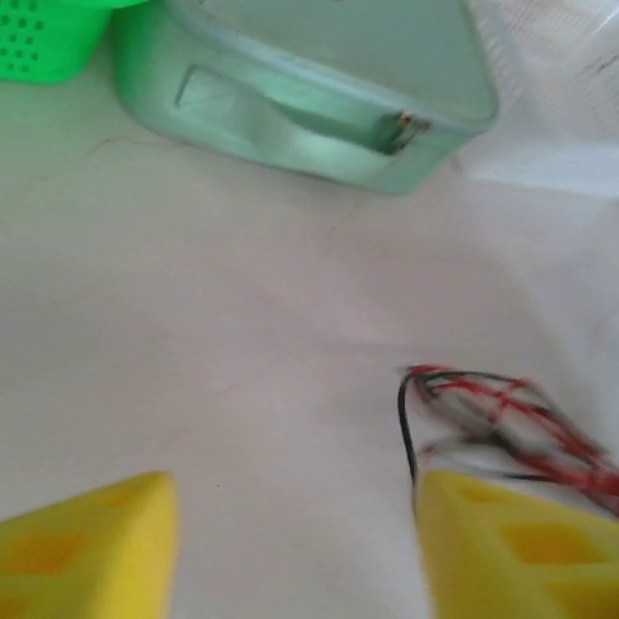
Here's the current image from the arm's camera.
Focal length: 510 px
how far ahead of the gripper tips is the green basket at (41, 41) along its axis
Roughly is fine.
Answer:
8 inches
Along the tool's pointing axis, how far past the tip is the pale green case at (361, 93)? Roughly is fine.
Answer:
10 inches
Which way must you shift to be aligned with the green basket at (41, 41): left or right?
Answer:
left
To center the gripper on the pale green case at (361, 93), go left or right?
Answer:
right
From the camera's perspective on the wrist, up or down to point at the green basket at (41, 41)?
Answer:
up
